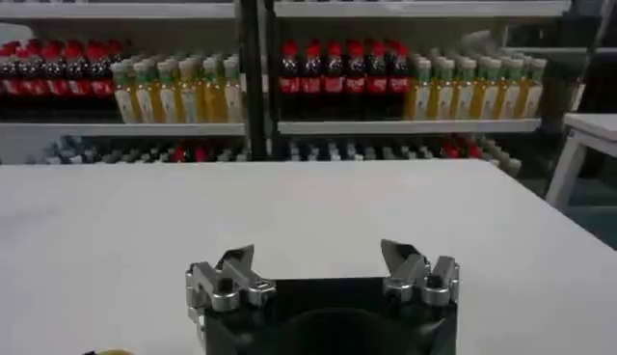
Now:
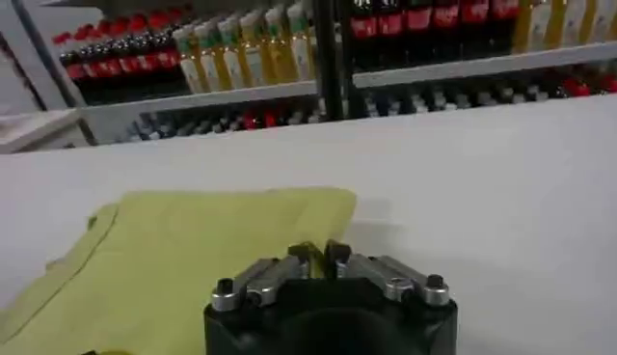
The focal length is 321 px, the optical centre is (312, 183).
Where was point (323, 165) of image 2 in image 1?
[234, 194]
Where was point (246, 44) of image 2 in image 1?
[183, 84]
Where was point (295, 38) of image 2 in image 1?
[228, 85]
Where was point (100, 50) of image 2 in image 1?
[27, 69]
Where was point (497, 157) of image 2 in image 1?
[362, 196]
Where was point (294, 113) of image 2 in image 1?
[223, 150]
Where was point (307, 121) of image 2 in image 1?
[235, 158]
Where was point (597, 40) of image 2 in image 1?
[462, 118]
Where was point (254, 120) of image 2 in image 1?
[185, 153]
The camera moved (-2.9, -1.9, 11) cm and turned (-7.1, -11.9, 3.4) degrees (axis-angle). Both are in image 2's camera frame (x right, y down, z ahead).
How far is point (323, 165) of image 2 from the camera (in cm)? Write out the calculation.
Same point in image 1: (234, 194)
Lens distortion: small
Without the rotation = (234, 194) rotated by (7.1, 11.9, -3.4) degrees = (302, 157)
Parallax in x = 302 - 323 = -21 px
Pixels from centre = 302 - 312 = -10 px
Depth = (focal length * move right - pixels from centre * move ahead) / parallax = (321 * (-2.9) - (-10) * 11) / (-21) = (-930.9 - (-110)) / (-21) = -820.9 / (-21) = 39.1 cm
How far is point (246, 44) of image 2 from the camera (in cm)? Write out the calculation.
Same point in image 1: (183, 84)
Lens distortion: small
Without the rotation = (183, 84) rotated by (7.1, 11.9, -3.4) degrees = (245, 52)
Parallax in y = 52 - 44 = 8 px, too small to triangulate
Depth by eye ~ 95.2 cm
